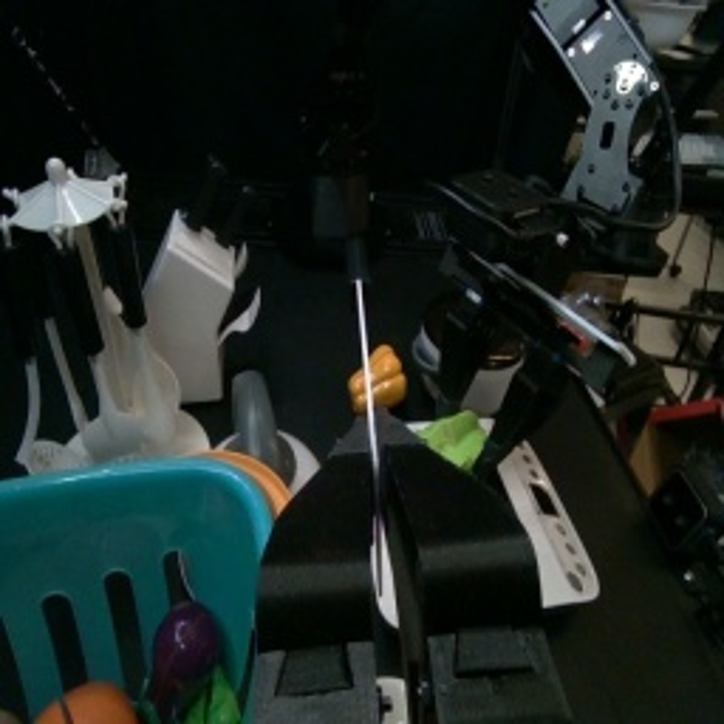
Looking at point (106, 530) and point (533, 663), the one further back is point (106, 530).
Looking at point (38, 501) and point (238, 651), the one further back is point (238, 651).
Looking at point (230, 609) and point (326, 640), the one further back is point (230, 609).
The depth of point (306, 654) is 0.07 metres.
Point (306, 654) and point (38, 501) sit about 0.23 metres from each other.
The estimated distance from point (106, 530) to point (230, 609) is 0.08 metres.
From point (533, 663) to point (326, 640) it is 0.03 metres.
